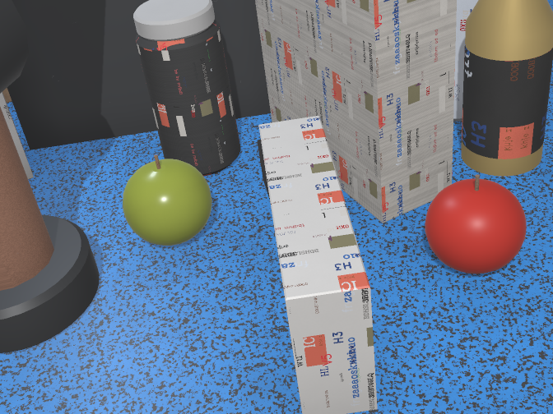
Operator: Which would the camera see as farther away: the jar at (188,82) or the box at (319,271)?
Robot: The jar
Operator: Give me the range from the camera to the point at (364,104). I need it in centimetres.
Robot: ~47.6 centimetres
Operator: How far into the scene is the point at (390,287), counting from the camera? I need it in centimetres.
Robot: ~46.3 centimetres
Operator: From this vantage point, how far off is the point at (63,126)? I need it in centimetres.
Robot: ~65.1 centimetres
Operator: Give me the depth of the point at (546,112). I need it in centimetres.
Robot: ~52.9 centimetres
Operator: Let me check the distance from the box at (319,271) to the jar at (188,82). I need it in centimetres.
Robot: ~23.9 centimetres
